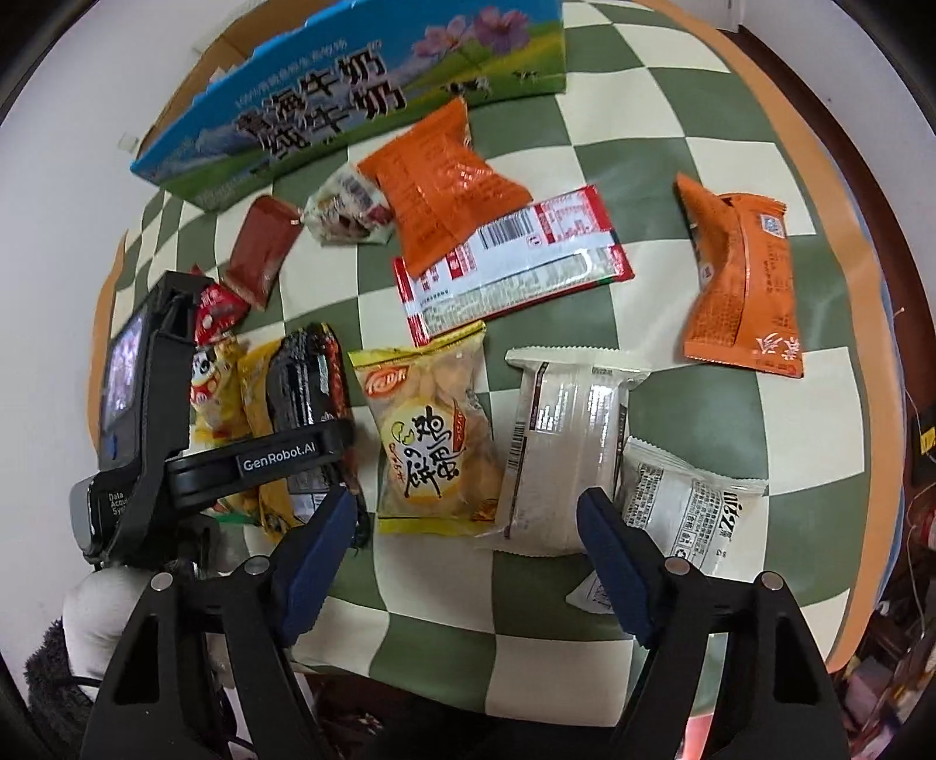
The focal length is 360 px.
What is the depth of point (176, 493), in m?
0.110
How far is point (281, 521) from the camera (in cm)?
22.4
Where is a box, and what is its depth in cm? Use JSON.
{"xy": [248, 138], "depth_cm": 18.8}
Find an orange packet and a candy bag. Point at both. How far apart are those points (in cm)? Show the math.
Orange packet: pixel (742, 320), depth ≈ 14.4 cm
Candy bag: pixel (443, 473), depth ≈ 18.2 cm
Gap in the image plane ≈ 17.3 cm
Depth gap = 18.2 − 14.4 = 3.8 cm
Straight-line distance = √(gap in the image plane² + depth gap²) = √(17.3² + 3.8²) = 17.7 cm
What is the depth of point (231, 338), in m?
0.258
